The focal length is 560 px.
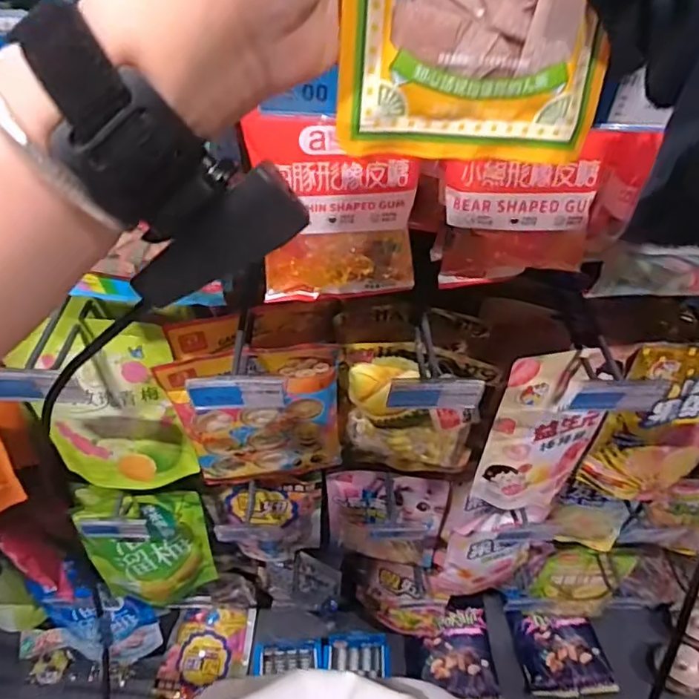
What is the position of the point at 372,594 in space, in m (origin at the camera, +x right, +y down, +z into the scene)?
(0.047, 0.496, 1.139)

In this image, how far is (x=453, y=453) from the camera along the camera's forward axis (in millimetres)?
699

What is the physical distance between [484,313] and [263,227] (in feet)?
1.54

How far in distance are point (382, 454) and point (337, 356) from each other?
20.5 centimetres

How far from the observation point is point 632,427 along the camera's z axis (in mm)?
645

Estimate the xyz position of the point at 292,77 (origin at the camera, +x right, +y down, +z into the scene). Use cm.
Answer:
(-1.9, -9.2, 19.0)

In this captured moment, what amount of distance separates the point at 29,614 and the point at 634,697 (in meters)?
1.32

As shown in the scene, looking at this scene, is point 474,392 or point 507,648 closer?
point 474,392

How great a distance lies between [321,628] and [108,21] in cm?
125.4

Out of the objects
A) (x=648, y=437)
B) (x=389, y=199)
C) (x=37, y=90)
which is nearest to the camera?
(x=37, y=90)

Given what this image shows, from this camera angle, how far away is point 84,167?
0.17 metres

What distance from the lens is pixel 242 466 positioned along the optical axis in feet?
2.30

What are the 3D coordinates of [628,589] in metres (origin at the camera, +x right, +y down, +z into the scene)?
(0.611, 0.525, 1.230)

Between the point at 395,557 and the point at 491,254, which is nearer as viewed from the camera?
the point at 491,254

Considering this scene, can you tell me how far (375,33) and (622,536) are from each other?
952 mm

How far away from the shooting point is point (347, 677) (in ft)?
1.08

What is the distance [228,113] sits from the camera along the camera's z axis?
0.19m

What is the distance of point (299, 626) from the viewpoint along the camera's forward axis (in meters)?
1.21

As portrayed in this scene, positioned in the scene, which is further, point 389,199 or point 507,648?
point 507,648

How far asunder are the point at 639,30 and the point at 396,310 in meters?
0.44

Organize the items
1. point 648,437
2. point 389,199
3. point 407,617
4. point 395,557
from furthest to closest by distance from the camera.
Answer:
point 407,617, point 395,557, point 648,437, point 389,199

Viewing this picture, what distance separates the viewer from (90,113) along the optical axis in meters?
0.16

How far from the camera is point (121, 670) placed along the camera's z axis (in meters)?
1.17
